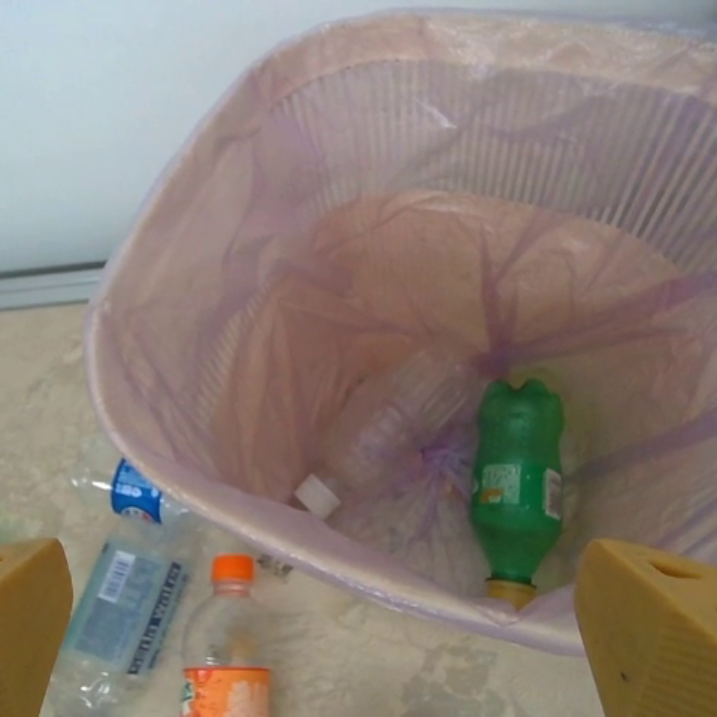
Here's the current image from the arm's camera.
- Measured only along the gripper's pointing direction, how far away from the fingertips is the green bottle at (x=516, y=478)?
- Roughly 0.248 metres
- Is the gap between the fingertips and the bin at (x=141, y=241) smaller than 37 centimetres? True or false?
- True
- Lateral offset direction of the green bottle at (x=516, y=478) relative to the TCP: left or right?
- Right
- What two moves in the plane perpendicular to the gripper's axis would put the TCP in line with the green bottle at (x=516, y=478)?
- Right by 0.130 metres, down by 0.180 metres
